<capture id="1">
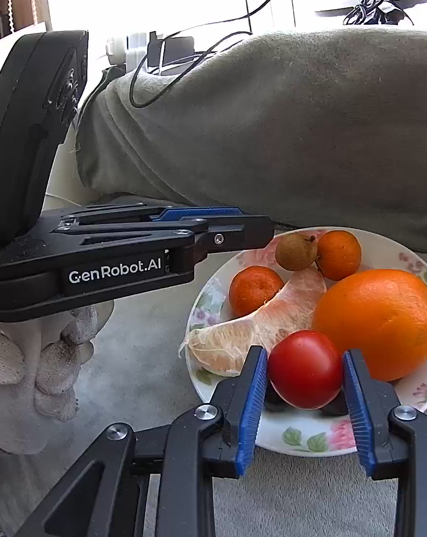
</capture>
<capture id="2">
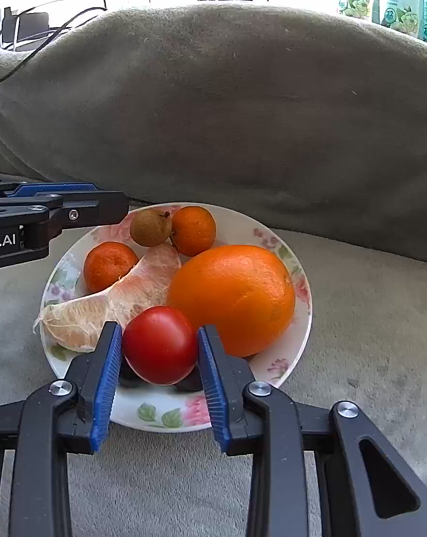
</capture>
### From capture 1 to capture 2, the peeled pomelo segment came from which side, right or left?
right

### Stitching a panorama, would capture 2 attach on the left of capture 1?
no

